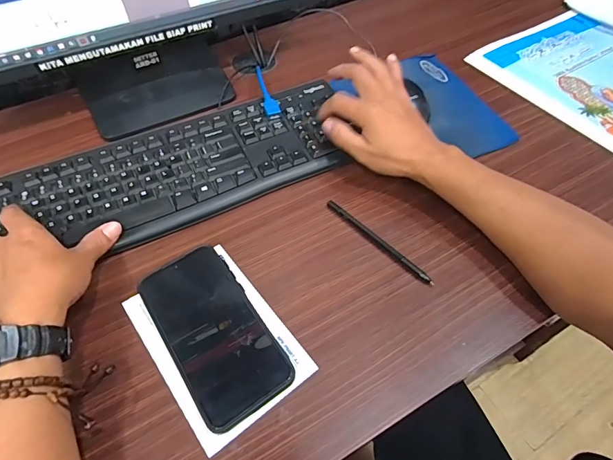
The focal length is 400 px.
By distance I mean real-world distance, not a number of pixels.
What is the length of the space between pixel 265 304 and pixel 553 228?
266mm

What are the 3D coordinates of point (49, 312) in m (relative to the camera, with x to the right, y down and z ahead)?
(-0.189, 0.060, 0.292)

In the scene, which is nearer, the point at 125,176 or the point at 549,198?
the point at 549,198

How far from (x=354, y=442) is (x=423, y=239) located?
20.7 cm

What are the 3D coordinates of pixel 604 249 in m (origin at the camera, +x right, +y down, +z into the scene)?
(0.245, 0.016, 0.326)

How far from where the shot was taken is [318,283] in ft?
1.283

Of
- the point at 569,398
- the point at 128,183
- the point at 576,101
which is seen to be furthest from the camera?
the point at 569,398

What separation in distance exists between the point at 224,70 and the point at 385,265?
39.3 cm

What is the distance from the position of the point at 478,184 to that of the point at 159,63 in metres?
0.469

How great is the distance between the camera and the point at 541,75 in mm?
569

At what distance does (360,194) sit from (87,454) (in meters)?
0.345

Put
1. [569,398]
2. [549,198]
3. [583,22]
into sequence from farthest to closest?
[569,398]
[583,22]
[549,198]

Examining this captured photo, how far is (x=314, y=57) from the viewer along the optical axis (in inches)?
24.16

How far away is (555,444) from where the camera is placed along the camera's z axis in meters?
0.969

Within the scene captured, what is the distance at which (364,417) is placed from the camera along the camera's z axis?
0.319 metres

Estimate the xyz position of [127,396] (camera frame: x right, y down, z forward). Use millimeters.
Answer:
(-149, 138, 330)

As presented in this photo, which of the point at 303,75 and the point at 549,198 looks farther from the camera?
the point at 303,75

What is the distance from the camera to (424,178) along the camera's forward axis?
0.405 metres

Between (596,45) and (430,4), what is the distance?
30.3 cm

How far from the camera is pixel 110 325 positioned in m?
0.367

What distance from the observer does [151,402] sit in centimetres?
32.7

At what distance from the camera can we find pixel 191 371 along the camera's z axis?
1.072 ft

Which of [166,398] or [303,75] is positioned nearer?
[166,398]
